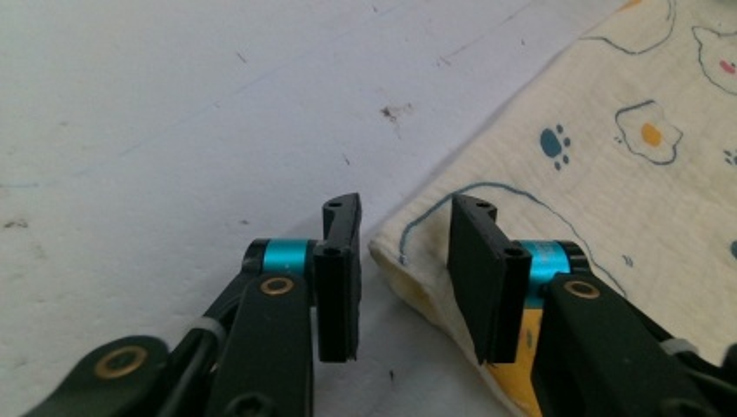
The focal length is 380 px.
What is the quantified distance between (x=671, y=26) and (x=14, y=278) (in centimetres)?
27.8

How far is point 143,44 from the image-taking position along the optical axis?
0.435 ft

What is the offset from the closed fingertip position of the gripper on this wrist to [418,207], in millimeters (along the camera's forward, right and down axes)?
(-3, 5, -8)

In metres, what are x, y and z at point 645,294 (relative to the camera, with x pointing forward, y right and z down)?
(0.116, 0.086, 0.027)

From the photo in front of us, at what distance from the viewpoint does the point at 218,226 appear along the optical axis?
109 mm

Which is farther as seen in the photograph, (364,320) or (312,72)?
(312,72)

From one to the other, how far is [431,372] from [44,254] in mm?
106

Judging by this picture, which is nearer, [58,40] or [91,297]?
[91,297]

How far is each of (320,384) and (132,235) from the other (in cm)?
6.5

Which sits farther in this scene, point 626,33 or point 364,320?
point 626,33

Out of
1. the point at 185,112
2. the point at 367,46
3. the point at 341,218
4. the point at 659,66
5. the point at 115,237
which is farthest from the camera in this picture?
the point at 659,66

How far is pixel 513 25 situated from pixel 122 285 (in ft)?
0.628

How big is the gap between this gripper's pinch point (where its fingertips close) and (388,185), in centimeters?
2.0

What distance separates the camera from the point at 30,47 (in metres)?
0.123

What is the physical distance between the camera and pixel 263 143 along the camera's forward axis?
124 millimetres

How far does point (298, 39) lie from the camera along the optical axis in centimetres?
14.8

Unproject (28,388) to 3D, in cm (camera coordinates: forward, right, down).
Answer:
(8.4, -7.6, 4.0)

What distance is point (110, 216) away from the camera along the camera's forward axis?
0.104 m

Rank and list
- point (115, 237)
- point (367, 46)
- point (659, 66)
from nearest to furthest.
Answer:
point (115, 237) → point (367, 46) → point (659, 66)

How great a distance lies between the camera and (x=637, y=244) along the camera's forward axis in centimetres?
13.4

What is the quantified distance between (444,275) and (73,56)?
0.139 m

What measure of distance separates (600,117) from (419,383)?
5.13 inches

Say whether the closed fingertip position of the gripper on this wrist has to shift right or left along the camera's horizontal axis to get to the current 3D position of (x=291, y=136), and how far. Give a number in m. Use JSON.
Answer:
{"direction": "left", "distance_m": 0.036}

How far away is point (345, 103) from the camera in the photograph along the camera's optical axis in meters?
0.138

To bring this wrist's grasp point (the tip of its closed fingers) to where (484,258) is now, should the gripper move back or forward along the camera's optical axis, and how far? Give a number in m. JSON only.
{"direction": "back", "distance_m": 0.038}

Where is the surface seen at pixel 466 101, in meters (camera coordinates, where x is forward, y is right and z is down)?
(0.151, 0.039, -0.043)

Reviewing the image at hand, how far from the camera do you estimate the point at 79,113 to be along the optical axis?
0.116 meters
